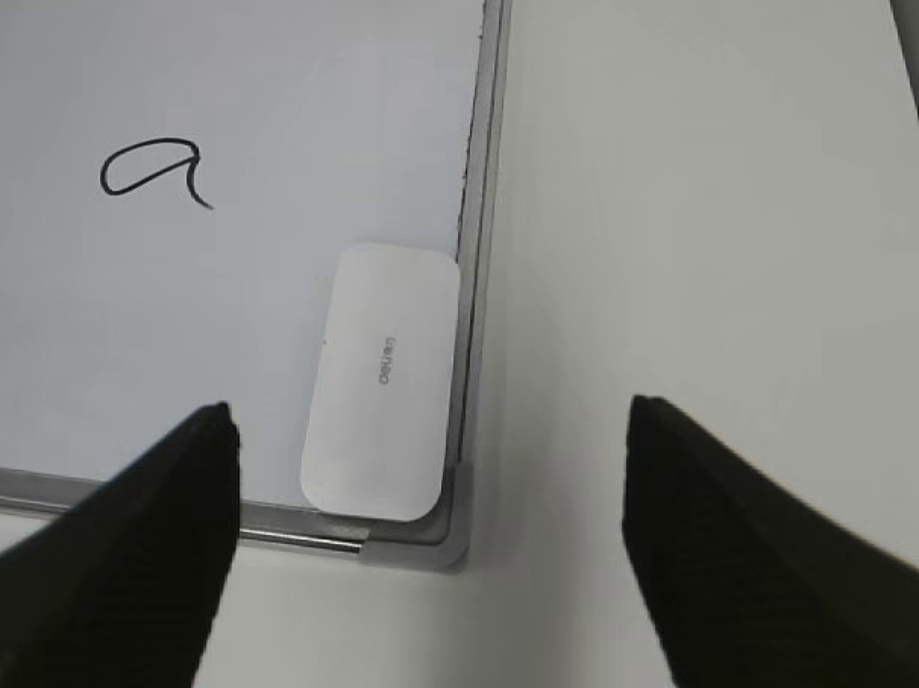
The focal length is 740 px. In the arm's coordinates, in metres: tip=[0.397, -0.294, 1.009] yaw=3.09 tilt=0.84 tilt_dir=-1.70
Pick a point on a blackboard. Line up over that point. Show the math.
Blackboard: pixel (254, 50)
Where the gripper would land: (381, 555)
Offset right in the picture ≈ -0.077 m
Offset up in the picture ≈ 0.290 m
Picture right, in the arm's axes = (cos(yaw), sin(yaw)) = (cos(3.09), sin(3.09)) = (-0.999, 0.052)
Picture up, in the arm's axes = (-sin(yaw), cos(yaw)) = (-0.052, -0.999)
Move = offset right * picture right + offset up * picture up = -0.077 * (-0.999, 0.052) + 0.290 * (-0.052, -0.999) = (0.062, -0.294) m
Goal = tip + move = (0.397, -0.294) + (0.062, -0.294) = (0.459, -0.588) m
Distance to move = sqrt(0.062^2 + (-0.294)^2) = 0.300 m
Already lined up (within 0.02 m)? 0.300 >= 0.02, so no
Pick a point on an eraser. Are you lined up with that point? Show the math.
Eraser: pixel (382, 402)
Where the gripper would land: (381, 555)
Offset right in the picture ≈ 0.000 m
Offset up in the picture ≈ 0.062 m
Picture right, in the arm's axes = (cos(yaw), sin(yaw)) = (cos(3.09), sin(3.09)) = (-0.999, 0.052)
Picture up, in the arm's axes = (-sin(yaw), cos(yaw)) = (-0.052, -0.999)
Move = offset right * picture right + offset up * picture up = 0.000 * (-0.999, 0.052) + 0.062 * (-0.052, -0.999) = (-0.003, -0.062) m
Goal = tip + move = (0.397, -0.294) + (-0.003, -0.062) = (0.394, -0.356) m
Distance to move = sqrt((-0.003)^2 + (-0.062)^2) = 0.062 m
Lined up (within 0.02 m)? 0.062 >= 0.02, so no
